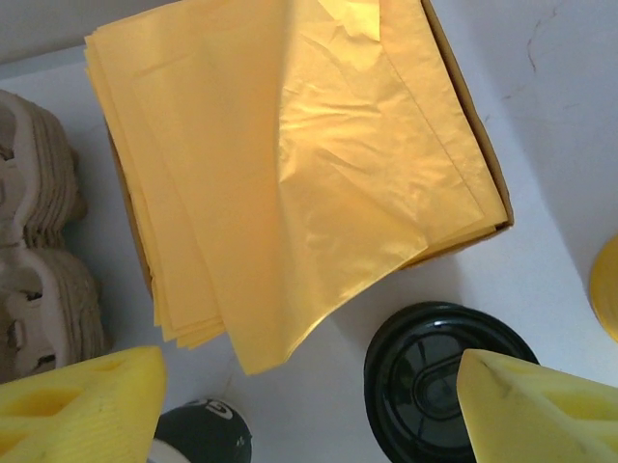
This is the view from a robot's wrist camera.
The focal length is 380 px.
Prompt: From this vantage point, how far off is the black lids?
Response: Approx. 208 millimetres

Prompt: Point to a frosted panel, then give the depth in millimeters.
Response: No frosted panel in view, so I can't say.

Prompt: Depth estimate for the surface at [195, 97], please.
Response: Approx. 236 millimetres

